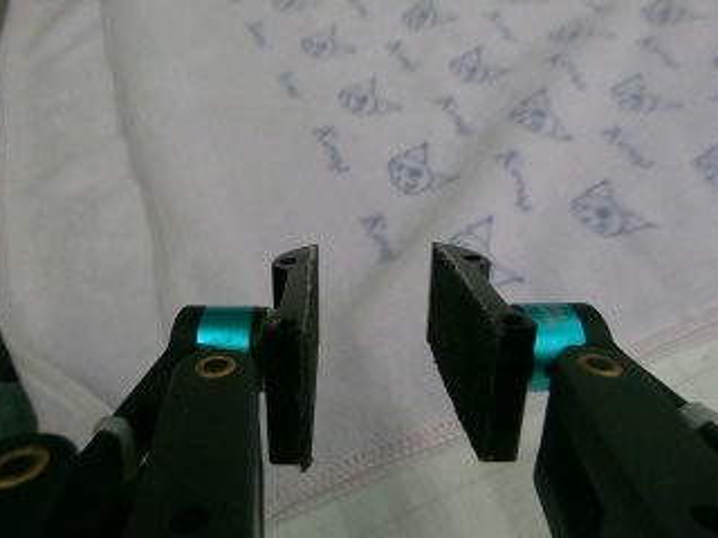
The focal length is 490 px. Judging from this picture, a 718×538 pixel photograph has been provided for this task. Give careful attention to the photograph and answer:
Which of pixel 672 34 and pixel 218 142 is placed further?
pixel 672 34

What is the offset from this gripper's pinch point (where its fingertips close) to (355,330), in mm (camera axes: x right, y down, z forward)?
(-2, 15, 59)

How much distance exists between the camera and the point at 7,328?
0.552 ft

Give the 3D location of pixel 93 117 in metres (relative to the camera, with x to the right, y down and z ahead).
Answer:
(-0.135, -0.077, 0.237)

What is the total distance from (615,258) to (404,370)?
0.095 meters

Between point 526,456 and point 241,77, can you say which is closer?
point 526,456

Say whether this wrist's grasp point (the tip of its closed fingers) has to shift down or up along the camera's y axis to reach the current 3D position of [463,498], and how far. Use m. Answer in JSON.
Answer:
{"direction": "down", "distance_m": 0.060}

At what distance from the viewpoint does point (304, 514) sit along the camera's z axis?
0.139 metres

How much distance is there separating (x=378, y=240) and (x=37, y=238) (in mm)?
141

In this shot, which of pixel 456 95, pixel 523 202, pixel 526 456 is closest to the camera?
pixel 526 456

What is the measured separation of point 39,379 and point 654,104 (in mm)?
290

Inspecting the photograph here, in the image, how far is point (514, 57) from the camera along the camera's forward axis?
0.263 m

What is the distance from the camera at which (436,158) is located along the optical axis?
0.220 meters

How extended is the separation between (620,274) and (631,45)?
0.151 meters

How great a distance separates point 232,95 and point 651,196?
0.197 m

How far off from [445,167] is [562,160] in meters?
0.050

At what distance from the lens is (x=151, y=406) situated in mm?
67

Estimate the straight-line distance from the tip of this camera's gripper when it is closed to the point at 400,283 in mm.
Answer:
71

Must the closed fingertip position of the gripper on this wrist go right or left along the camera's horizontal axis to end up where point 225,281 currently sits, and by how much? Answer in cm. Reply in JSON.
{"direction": "left", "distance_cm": 5.2}

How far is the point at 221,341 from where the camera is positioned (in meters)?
0.078

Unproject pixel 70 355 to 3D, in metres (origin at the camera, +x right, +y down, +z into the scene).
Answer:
(-0.102, 0.031, 0.165)

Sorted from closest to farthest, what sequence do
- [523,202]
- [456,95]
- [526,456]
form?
[526,456] < [523,202] < [456,95]

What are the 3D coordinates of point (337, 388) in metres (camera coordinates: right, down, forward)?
(-0.007, 0.039, 0.160)

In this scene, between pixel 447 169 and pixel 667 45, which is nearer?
pixel 447 169

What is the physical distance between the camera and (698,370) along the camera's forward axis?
16.7 centimetres

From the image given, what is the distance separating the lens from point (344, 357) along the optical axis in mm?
166

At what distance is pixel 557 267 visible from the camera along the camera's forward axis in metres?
0.189
